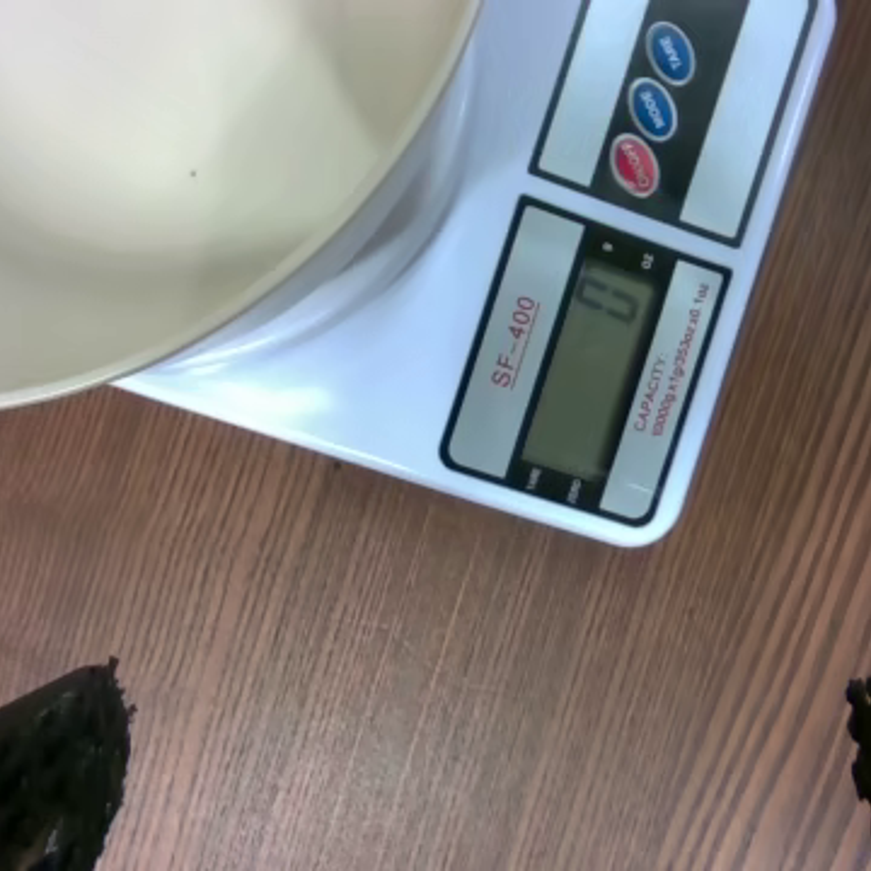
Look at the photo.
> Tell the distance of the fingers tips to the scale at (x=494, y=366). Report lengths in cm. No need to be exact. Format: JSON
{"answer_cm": 11}
